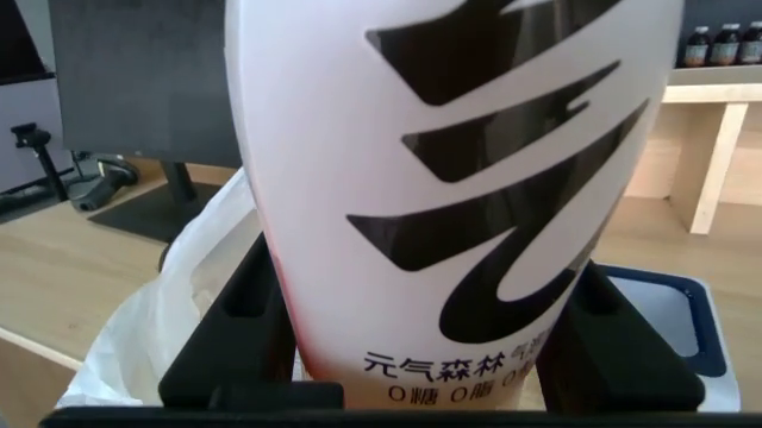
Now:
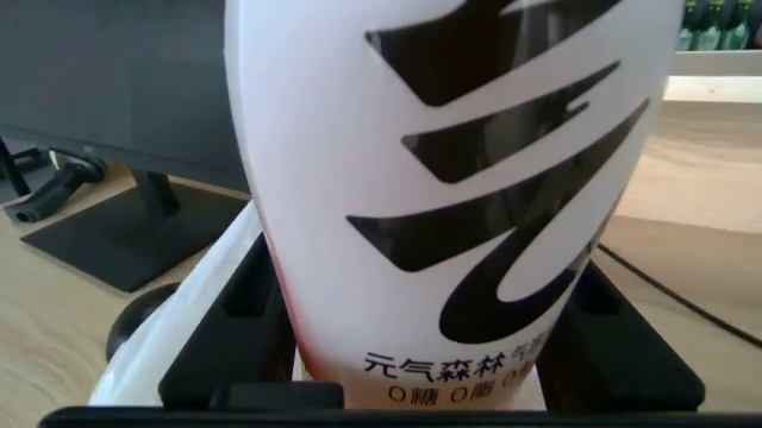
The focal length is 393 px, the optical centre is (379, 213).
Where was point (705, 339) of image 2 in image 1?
hidden
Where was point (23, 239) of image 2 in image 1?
[88, 219]
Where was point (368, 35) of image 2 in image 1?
moved
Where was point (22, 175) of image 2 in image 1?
[66, 187]
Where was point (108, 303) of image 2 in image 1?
[152, 251]
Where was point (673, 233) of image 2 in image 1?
hidden
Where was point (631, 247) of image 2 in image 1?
hidden
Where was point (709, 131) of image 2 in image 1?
hidden
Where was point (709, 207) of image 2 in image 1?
hidden
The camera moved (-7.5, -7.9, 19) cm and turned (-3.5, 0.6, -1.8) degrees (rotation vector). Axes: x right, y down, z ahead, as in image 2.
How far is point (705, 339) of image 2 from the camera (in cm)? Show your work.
In image 1: hidden, so can't triangulate
Estimated depth ≈ 30.7 cm
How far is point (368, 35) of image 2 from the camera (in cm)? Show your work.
In image 1: it moved, so can't triangulate
Estimated depth ≈ 4.3 cm
